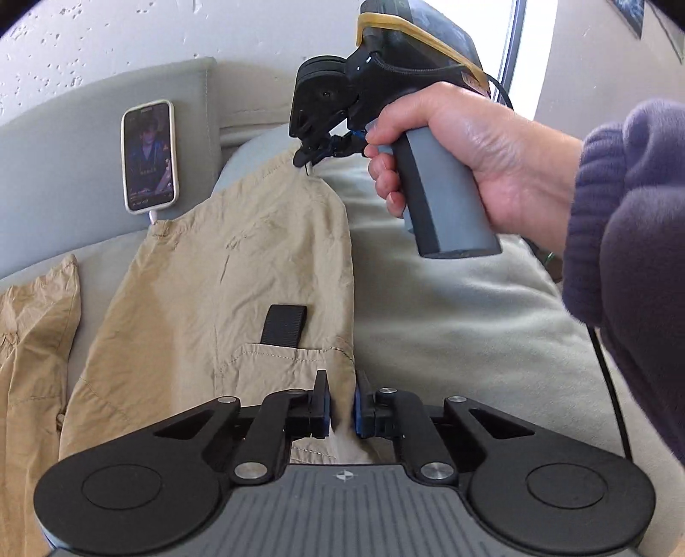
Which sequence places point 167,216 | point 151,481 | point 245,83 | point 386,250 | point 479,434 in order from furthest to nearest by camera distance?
1. point 245,83
2. point 167,216
3. point 386,250
4. point 479,434
5. point 151,481

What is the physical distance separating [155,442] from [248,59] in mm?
635

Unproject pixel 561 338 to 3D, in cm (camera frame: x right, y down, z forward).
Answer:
(14.9, 2.8, 18.3)

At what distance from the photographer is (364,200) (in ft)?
0.863

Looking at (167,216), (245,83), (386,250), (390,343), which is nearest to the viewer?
(390,343)

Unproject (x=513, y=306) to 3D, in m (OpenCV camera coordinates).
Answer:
(0.116, 0.007, 0.200)

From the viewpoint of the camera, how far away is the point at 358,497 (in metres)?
0.052

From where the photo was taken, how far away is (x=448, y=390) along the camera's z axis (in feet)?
0.505

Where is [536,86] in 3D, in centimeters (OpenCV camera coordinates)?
(56.7, -63.2, 66.7)

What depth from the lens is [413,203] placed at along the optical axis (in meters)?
0.166

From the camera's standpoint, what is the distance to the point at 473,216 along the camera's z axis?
0.477 feet

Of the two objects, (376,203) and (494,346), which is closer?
(494,346)

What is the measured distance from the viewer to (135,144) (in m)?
0.354

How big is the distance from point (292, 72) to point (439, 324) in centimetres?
57.7

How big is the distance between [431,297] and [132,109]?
49.7 centimetres

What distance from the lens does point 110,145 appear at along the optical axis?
1.141ft

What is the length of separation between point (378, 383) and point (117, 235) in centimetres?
46.1

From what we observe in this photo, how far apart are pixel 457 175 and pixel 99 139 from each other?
519 mm

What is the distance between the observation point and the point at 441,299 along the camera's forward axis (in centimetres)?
19.9

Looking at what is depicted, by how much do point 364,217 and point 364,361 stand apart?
0.411ft

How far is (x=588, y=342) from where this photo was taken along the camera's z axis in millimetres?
182

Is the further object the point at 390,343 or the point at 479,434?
the point at 390,343

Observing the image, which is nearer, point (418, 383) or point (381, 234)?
point (418, 383)
